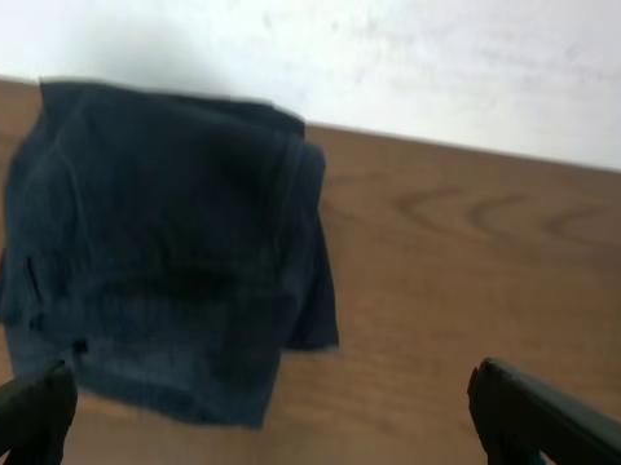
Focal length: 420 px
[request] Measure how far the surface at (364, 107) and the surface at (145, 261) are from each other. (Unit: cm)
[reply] 31.6
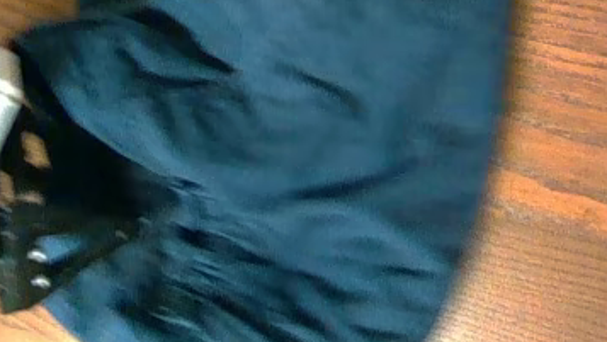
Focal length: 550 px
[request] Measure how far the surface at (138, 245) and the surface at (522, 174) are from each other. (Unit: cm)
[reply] 23.1
